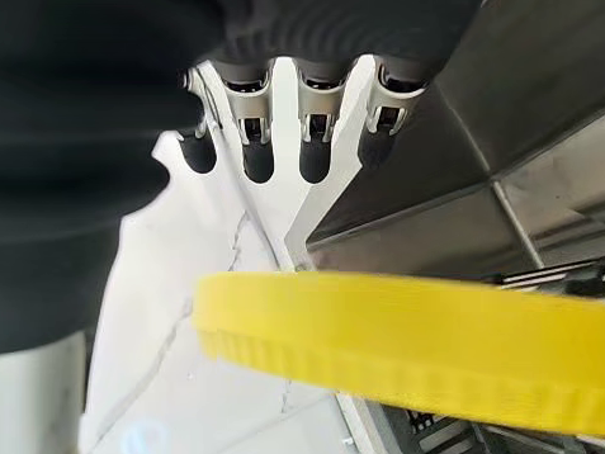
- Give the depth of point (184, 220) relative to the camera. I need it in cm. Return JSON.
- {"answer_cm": 48.0}
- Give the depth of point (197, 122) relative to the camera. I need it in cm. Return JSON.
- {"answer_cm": 6.6}
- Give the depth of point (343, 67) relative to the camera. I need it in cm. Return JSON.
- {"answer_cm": 12.2}
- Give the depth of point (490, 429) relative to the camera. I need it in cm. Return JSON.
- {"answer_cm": 32.4}
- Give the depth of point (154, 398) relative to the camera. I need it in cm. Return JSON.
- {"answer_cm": 42.9}
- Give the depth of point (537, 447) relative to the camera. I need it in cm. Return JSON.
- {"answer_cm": 27.6}
